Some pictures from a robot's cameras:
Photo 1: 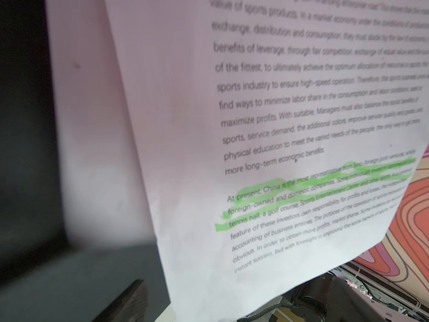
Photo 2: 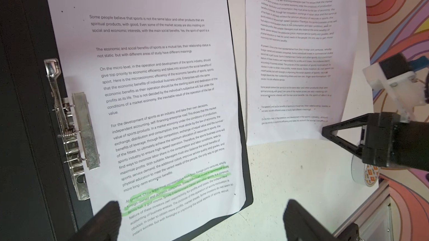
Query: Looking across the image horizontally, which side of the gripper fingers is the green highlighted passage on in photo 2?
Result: Left
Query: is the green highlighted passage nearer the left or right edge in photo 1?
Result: Right
